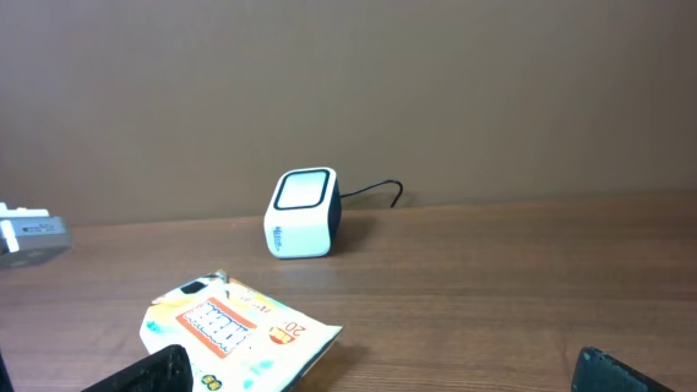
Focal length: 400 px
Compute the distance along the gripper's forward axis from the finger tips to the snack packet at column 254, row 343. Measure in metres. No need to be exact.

Around 0.20m forward.

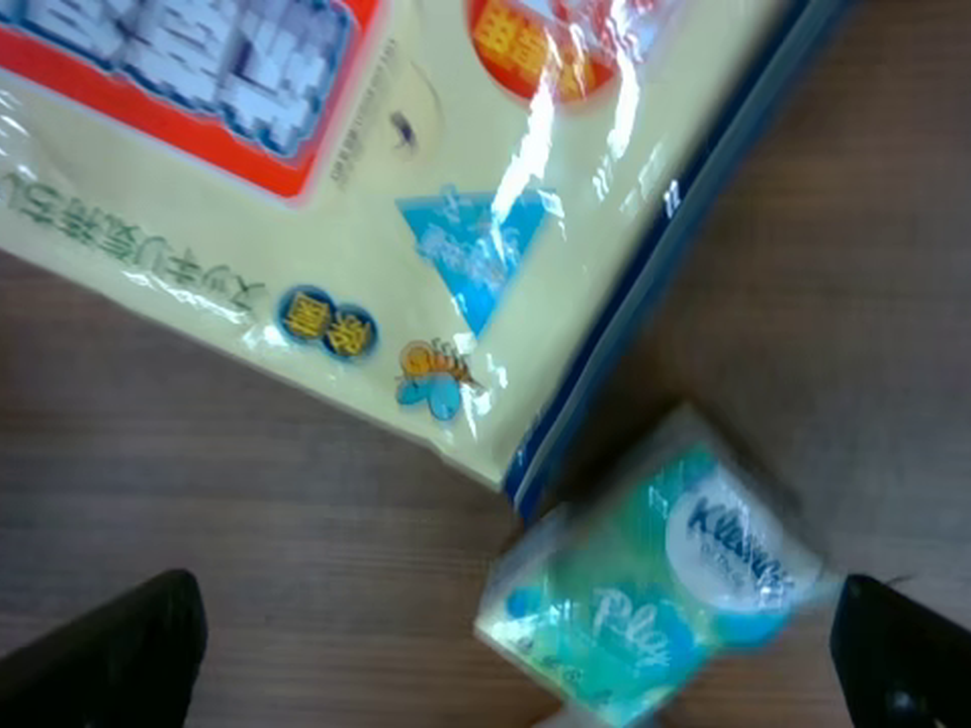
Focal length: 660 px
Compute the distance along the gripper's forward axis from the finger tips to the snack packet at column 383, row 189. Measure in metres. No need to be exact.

Around 0.05m forward.

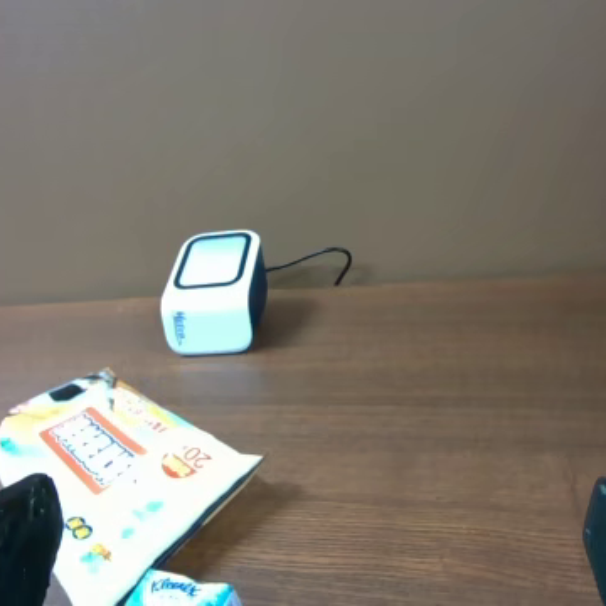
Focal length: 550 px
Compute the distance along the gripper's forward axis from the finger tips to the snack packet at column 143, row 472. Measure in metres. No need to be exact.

Around 0.20m forward.

